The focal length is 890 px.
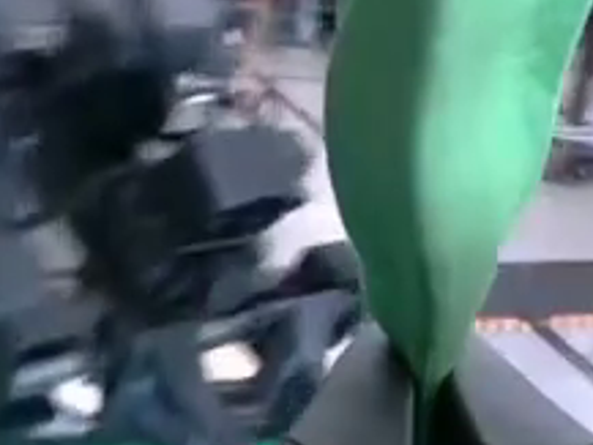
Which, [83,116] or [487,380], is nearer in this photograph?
[487,380]

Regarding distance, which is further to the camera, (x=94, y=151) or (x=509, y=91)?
(x=94, y=151)

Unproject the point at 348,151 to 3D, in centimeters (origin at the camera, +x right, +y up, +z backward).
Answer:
(0.6, 0.8, -9.6)

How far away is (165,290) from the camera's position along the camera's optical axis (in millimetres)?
349

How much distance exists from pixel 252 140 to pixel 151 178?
0.04 m

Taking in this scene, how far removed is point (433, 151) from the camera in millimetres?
91

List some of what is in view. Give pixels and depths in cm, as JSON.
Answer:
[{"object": "broad green leaf", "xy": [411, 337], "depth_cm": 9.5}]

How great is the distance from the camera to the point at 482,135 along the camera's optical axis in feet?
0.30

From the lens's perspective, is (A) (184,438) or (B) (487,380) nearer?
(B) (487,380)

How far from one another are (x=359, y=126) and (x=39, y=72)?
33.3cm

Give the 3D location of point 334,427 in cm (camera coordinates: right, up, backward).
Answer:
(0.3, -1.8, -7.6)

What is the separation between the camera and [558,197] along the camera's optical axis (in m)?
4.48

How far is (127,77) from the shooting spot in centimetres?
35.9

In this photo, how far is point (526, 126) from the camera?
3.72 inches

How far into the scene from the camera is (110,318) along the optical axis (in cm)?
33.9

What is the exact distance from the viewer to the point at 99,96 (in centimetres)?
36.9

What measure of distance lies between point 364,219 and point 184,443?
0.857 feet

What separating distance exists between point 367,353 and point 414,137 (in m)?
0.02
